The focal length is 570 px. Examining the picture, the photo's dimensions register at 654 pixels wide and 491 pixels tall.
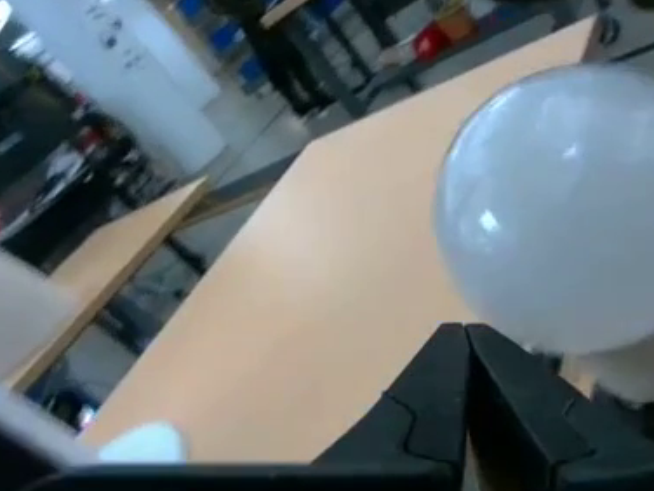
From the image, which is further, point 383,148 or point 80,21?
point 80,21

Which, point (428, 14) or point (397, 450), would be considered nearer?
point (397, 450)

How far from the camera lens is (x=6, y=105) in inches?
88.61

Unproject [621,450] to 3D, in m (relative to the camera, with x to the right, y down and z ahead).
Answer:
(0.031, 0.022, 0.056)

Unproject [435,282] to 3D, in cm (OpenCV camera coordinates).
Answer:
(12.1, 4.1, 61.3)

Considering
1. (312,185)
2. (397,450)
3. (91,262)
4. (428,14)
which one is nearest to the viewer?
(397,450)

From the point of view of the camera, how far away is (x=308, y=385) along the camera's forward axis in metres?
0.629

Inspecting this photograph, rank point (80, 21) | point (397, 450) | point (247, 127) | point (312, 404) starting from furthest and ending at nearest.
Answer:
point (247, 127), point (80, 21), point (312, 404), point (397, 450)

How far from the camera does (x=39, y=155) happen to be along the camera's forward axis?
2289mm

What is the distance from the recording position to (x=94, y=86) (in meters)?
4.279

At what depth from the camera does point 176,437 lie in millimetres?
710

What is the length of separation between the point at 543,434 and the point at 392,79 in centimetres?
294.0

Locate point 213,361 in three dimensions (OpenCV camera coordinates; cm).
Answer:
(-15.8, 16.5, 83.4)

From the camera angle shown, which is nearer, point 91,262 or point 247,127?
point 91,262

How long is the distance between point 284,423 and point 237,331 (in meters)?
0.269

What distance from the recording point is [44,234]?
2308 mm

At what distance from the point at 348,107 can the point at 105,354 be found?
1.586 meters

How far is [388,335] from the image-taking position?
600mm

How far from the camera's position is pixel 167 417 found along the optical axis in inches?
31.44

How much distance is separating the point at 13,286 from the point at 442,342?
1.423 meters

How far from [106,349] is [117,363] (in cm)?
7.1

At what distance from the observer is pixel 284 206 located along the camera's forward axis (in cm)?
114.0

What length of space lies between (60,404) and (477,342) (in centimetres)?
195.2
